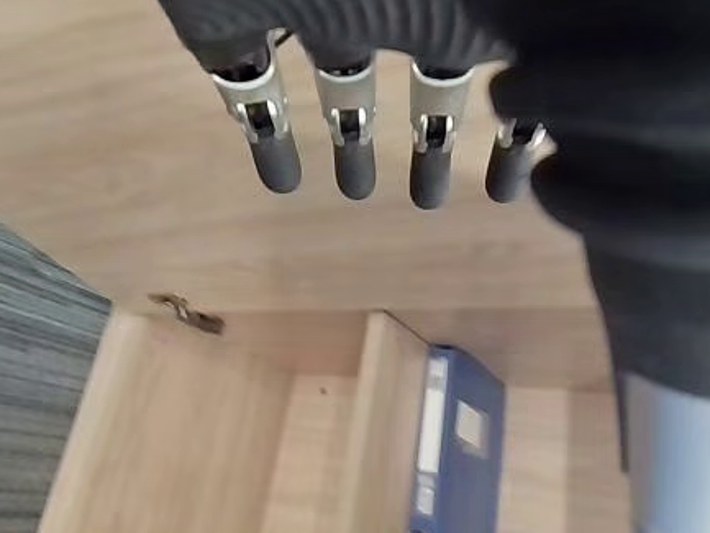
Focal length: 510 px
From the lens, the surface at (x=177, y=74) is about 300 millimeters away.
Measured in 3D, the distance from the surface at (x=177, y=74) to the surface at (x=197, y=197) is 102 millimeters.
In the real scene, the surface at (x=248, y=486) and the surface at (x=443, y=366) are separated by 417 millimeters, point to point.
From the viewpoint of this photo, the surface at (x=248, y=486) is 723 millimeters away.
